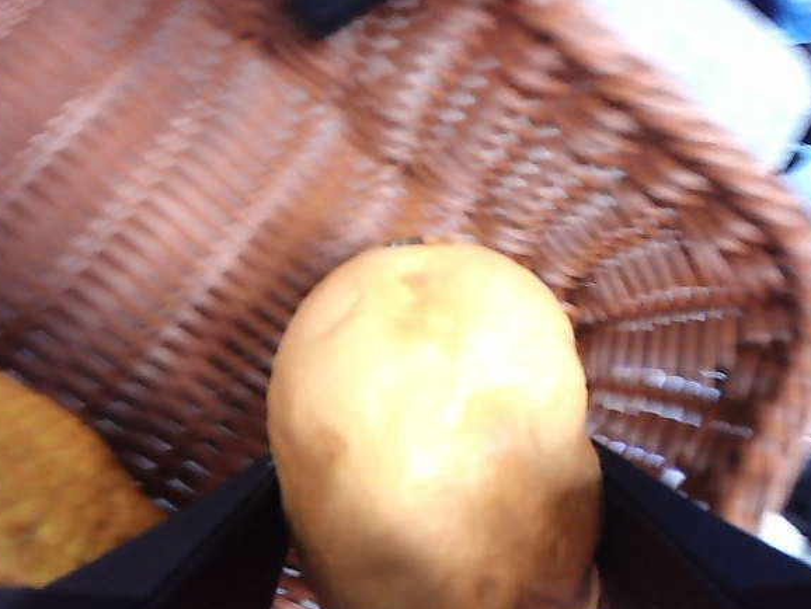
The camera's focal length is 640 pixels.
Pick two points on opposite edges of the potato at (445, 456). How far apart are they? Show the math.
Real size: about 5.4 cm
Edge pixels: (275, 456), (595, 456)
Apparent size = 595 - 275 = 320 px
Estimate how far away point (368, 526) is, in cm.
9.2
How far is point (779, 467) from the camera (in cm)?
17.6
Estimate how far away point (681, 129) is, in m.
0.19
